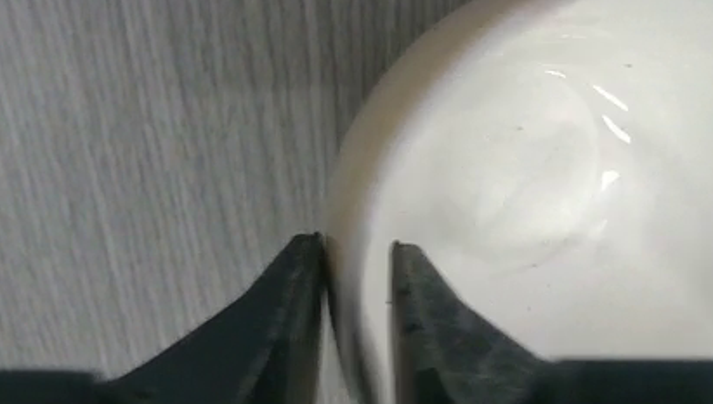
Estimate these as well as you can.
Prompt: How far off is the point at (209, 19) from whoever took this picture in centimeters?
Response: approximately 17.0 cm

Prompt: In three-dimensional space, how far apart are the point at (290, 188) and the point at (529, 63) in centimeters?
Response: approximately 6.7 cm

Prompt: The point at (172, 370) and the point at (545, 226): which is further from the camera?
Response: the point at (545, 226)

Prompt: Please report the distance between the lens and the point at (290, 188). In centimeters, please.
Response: approximately 19.1 cm

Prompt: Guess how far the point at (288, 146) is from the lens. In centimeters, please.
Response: approximately 18.6 cm

